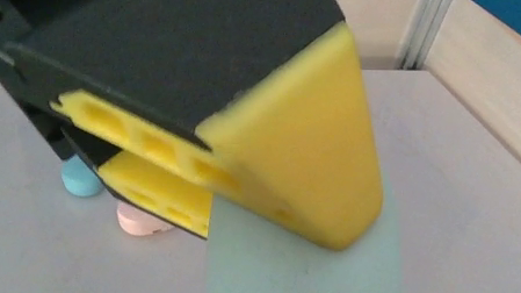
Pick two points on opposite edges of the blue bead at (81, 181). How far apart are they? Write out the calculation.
True span ≈ 3.9 cm
Opposite edges: (64, 163), (93, 195)
Span in pixels = √((93 − 64)² + (195 − 163)²) = 43 px
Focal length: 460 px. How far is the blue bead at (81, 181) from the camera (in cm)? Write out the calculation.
Distance = focal length × true span ÷ span in pixels = 460 × 3.9 ÷ 43 = 41.7 cm
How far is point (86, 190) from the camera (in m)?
0.42
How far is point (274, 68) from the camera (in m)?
0.07
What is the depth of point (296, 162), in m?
0.08
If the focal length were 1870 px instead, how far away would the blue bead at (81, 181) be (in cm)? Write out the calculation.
Distance = focal length × true span ÷ span in pixels = 1870 × 3.9 ÷ 43 = 169.6 cm
